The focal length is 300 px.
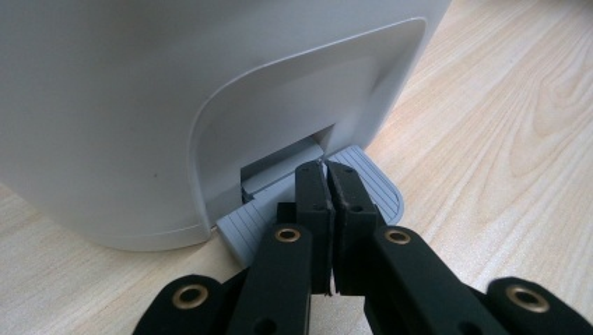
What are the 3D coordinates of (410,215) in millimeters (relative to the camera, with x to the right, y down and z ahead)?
(49, 21, 132)

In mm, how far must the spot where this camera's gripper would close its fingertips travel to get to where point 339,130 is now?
22

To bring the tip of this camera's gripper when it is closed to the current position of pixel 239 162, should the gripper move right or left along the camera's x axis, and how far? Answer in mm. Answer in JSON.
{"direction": "left", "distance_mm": 26}

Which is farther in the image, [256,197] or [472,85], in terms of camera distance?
[472,85]

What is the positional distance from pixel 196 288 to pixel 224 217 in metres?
0.03

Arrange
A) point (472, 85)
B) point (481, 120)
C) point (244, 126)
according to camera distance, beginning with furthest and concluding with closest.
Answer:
point (472, 85) > point (481, 120) > point (244, 126)

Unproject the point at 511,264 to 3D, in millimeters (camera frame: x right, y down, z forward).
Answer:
(88, 40, 123)

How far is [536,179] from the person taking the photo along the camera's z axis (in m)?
0.15

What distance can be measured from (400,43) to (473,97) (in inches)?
5.27

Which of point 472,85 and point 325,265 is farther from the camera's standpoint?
point 472,85

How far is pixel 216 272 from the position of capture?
108 mm

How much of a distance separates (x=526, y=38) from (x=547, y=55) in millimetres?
24

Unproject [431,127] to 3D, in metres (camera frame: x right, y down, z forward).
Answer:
(0.074, -0.022, 0.167)

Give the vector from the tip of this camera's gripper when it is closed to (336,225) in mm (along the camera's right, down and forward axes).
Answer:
(1, 7, -35)

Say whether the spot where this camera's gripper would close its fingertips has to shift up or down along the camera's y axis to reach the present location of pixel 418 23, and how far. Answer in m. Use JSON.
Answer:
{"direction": "up", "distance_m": 0.044}

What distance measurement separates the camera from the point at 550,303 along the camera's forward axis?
52 millimetres

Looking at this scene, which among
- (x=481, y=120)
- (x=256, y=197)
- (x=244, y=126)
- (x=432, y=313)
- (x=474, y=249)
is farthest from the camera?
(x=481, y=120)

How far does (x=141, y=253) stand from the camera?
0.11 metres

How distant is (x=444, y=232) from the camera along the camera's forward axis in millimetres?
128

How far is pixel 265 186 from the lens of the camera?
0.10 metres

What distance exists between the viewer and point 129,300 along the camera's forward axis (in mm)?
100

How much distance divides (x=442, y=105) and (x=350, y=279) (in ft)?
0.47

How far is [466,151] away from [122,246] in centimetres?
16.2

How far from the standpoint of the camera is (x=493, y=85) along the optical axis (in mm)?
198

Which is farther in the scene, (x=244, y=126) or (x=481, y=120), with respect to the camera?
(x=481, y=120)

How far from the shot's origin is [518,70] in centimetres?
21.3

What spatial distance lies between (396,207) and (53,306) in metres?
0.11
